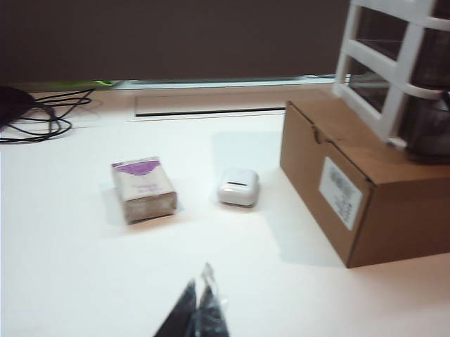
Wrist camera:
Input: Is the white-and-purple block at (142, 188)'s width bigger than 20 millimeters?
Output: yes
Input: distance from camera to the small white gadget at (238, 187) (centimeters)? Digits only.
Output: 33.4
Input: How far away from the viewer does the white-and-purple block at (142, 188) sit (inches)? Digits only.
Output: 12.6
